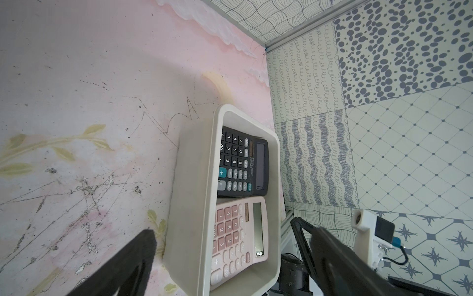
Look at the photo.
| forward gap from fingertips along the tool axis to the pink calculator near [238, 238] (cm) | 14.3 |
